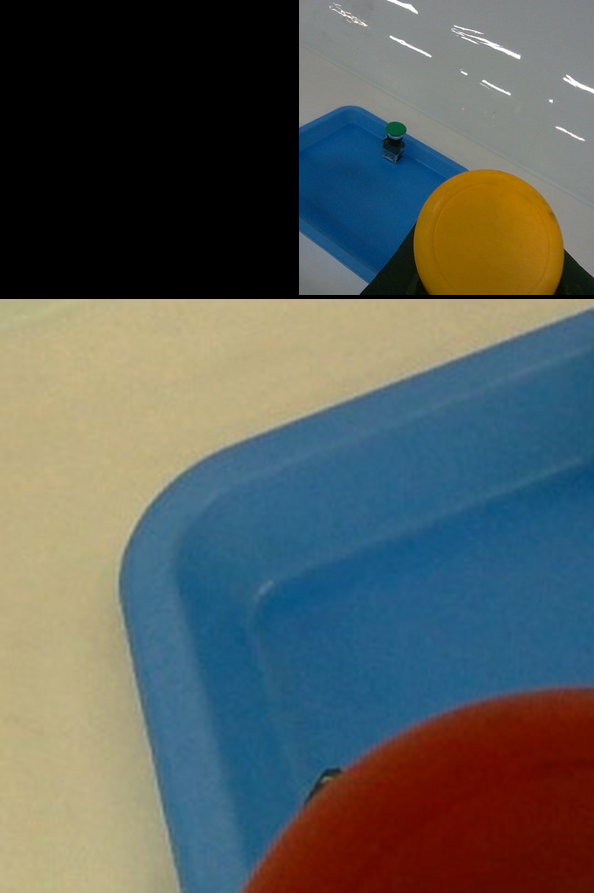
From the camera's viewpoint, the closer of the spot at pixel (148, 460) and the spot at pixel (316, 416) is the spot at pixel (316, 416).
The spot at pixel (285, 811) is at a depth of 24.6 centimeters.
Given the spot at pixel (316, 424) and the spot at pixel (247, 411), the farther one from the lens is the spot at pixel (247, 411).
As far as I can tell, the spot at pixel (559, 670) is 25.7 centimeters from the camera.
The Euclidean distance from the spot at pixel (285, 811) to the spot at pixel (316, 416) measures 10.1 centimeters.
Relative to the camera, the spot at pixel (167, 515) sits at a depth of 27.8 centimeters.
The spot at pixel (559, 670) and the spot at pixel (316, 424) sit about 8.7 centimeters from each other.
The real-world distance between the spot at pixel (167, 515) and the spot at pixel (247, 411) is approximately 7.5 centimeters.
